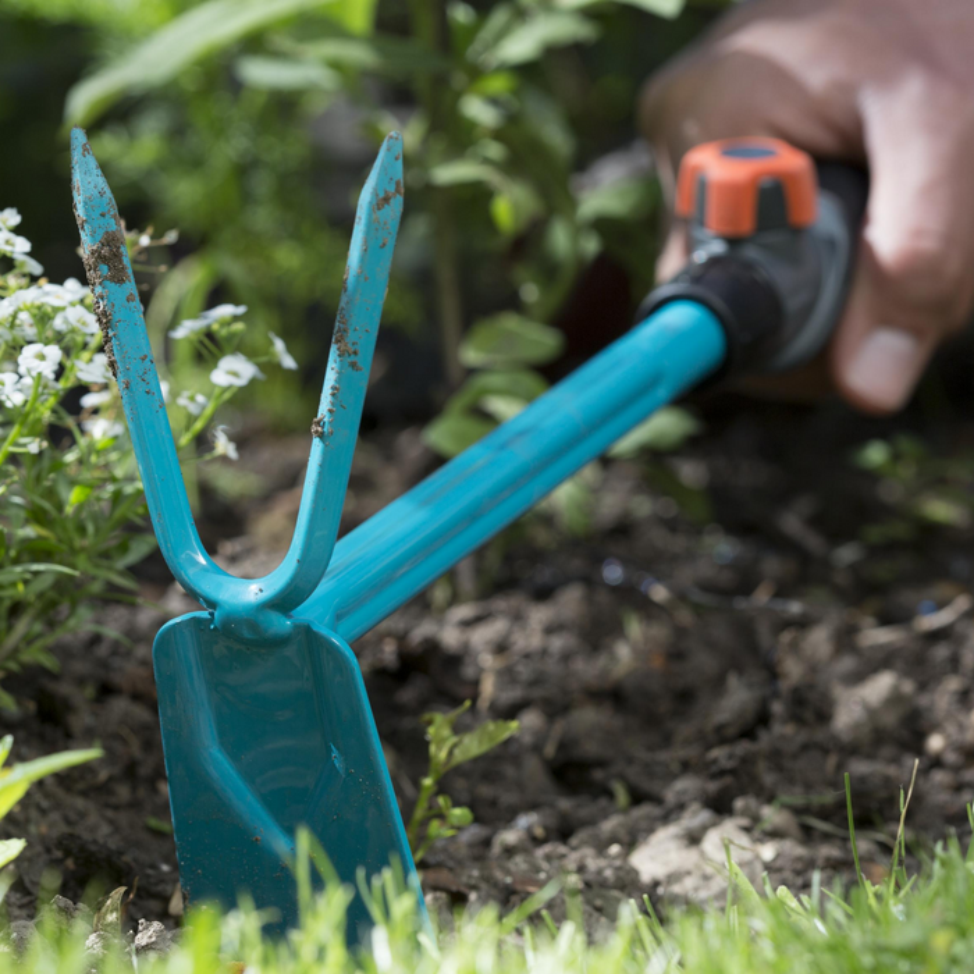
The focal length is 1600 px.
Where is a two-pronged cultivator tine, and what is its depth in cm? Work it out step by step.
Pixel: (326, 426)
Endpoints: (80, 130), (259, 639)
Span in pixels = sqrt((259 - 80)^2 + (639 - 130)^2) = 540 px
True span ≈ 12.6 cm
Depth = focal length * true span / span in pixels = 1600 * 12.6 / 540 = 37.3 cm
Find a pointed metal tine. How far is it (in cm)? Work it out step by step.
Pixel: (342, 383)
Endpoints: (288, 608), (397, 132)
Span in pixels = sqrt((397 - 288)^2 + (608 - 132)^2) = 488 px
True span ≈ 11.3 cm
Depth = focal length * true span / span in pixels = 1600 * 11.3 / 488 = 37.0 cm
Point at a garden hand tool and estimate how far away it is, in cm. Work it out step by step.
Pixel: (249, 642)
Endpoints: (77, 130), (288, 920)
Span in pixels = sqrt((288 - 77)^2 + (920 - 130)^2) = 818 px
True span ≈ 19.4 cm
Depth = focal length * true span / span in pixels = 1600 * 19.4 / 818 = 37.9 cm
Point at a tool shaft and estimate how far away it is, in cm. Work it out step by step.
Pixel: (512, 468)
Endpoints: (308, 618), (713, 317)
Span in pixels = sqrt((713 - 308)^2 + (618 - 317)^2) = 505 px
True span ≈ 13.8 cm
Depth = focal length * true span / span in pixels = 1600 * 13.8 / 505 = 43.7 cm
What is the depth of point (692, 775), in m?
0.481
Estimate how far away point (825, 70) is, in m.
0.563
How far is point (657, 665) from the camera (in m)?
0.547
